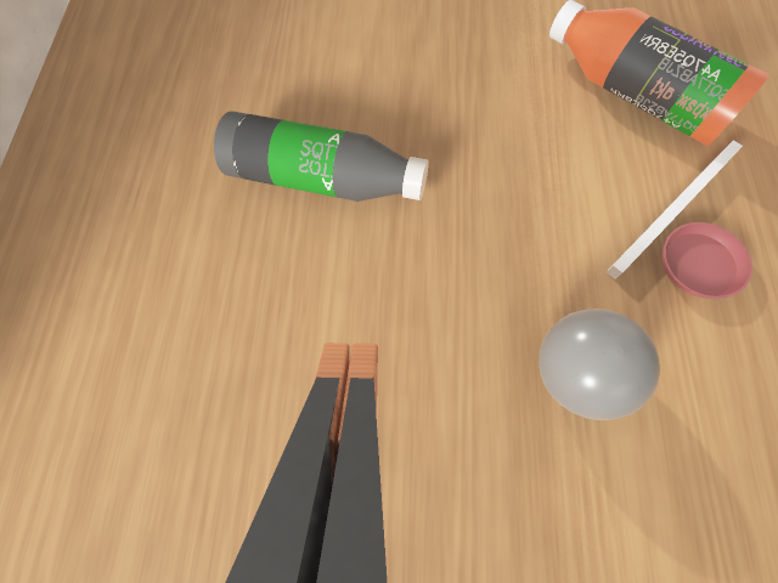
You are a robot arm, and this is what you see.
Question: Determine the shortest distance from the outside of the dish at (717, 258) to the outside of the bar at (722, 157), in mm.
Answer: 5

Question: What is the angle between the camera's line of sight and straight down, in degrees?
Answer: 21

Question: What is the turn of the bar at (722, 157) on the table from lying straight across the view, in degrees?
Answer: 44

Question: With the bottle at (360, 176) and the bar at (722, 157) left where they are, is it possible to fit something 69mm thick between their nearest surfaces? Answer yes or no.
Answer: yes

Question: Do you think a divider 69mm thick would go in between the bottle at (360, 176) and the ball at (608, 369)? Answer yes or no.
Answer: yes

